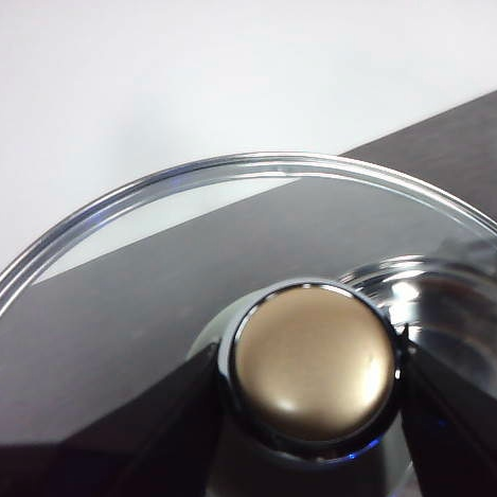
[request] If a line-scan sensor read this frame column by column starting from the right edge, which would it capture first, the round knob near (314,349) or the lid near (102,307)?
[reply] The round knob
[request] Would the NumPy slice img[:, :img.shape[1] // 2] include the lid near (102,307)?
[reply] Yes
